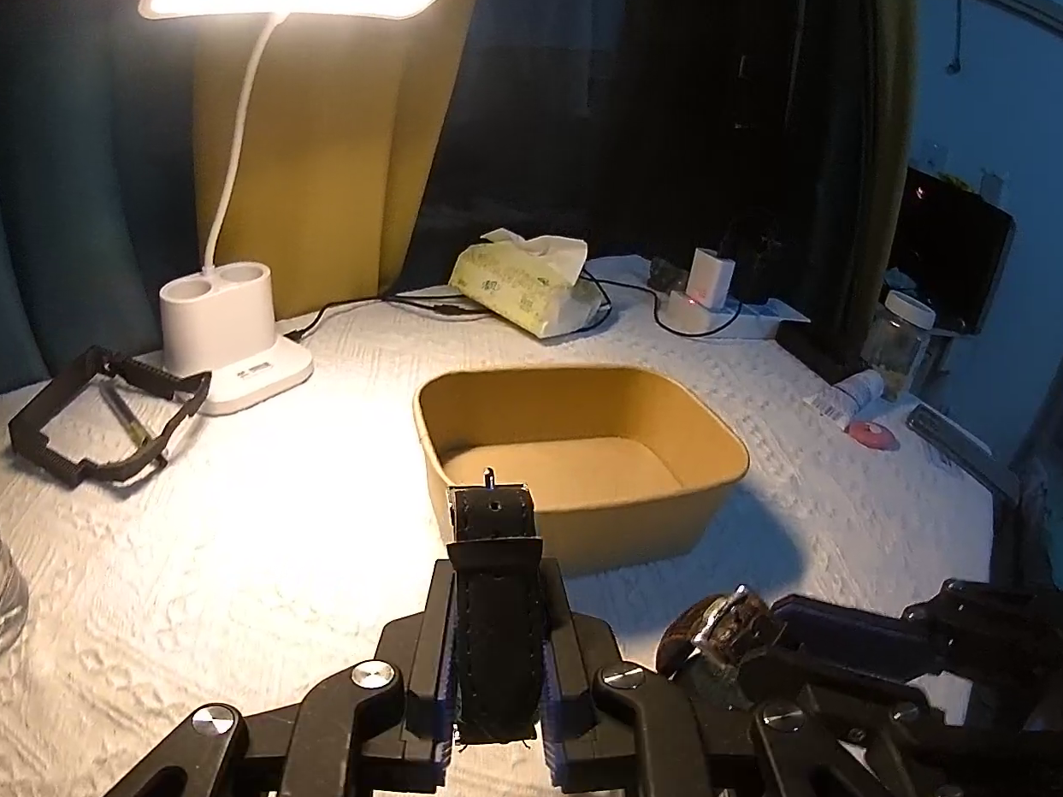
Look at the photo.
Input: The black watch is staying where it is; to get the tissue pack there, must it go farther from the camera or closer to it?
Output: Closer.
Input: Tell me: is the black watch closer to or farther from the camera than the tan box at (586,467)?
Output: Closer.
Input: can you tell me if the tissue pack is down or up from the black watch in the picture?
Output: Up.
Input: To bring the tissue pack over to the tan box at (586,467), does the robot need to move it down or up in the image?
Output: Down.
